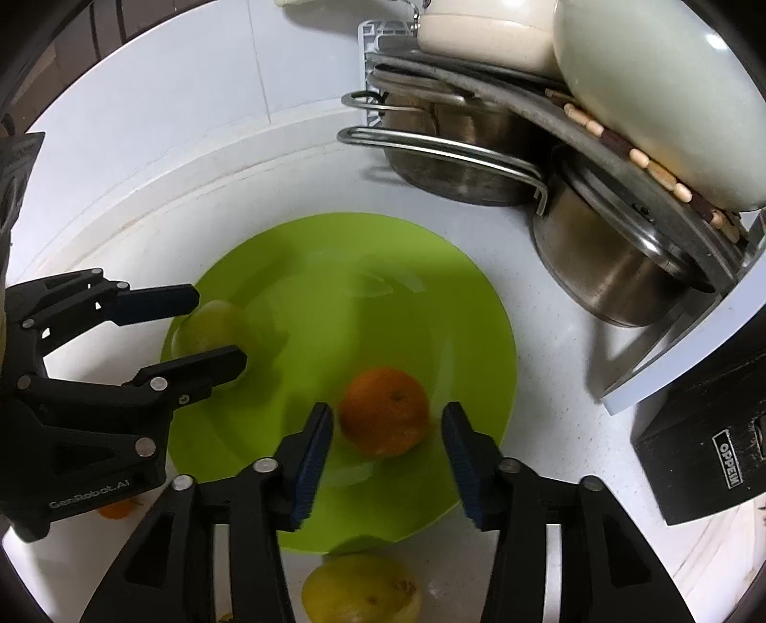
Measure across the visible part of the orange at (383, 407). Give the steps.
True span ≈ 4.1 cm
Edge pixels: (381, 367), (386, 456)
Span in pixels = sqrt((386 - 381)^2 + (456 - 367)^2) = 89 px
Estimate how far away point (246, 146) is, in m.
0.288
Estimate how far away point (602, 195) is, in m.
0.131
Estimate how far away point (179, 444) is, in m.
0.128
